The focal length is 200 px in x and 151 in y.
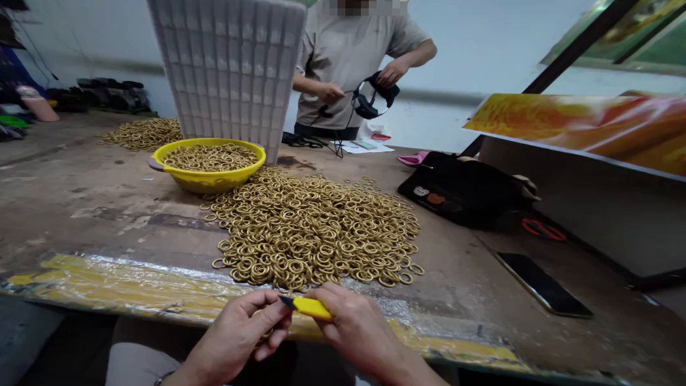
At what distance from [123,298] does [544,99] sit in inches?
44.32

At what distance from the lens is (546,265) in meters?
0.649

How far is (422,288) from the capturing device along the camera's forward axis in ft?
1.508

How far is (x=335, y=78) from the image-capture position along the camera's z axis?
1016 millimetres

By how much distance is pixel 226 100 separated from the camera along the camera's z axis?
0.563 metres

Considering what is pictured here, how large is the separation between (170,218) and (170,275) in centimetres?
19.2

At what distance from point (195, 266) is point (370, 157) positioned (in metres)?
0.968

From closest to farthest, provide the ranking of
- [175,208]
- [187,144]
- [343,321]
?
[343,321] < [175,208] < [187,144]

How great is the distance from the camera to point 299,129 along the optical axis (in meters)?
1.184

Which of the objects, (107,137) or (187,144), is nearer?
(187,144)

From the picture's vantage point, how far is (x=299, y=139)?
103.4cm

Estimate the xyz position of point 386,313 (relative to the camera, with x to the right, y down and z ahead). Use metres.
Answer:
(0.070, 0.280, 0.380)

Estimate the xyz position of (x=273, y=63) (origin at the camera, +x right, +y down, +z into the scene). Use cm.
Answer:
(-18.6, -46.1, 52.8)

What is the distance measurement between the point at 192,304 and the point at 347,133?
128.7cm

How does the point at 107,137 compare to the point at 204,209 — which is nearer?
the point at 204,209

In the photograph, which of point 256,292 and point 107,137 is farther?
point 107,137

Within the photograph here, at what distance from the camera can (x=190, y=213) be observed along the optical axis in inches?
17.09

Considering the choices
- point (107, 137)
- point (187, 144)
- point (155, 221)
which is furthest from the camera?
point (107, 137)

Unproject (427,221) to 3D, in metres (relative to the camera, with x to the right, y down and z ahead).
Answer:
(0.231, 0.115, 0.690)

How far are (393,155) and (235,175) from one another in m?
0.897

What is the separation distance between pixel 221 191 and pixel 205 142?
29.3 centimetres

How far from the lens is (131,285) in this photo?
25.3cm

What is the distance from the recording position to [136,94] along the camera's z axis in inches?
60.20
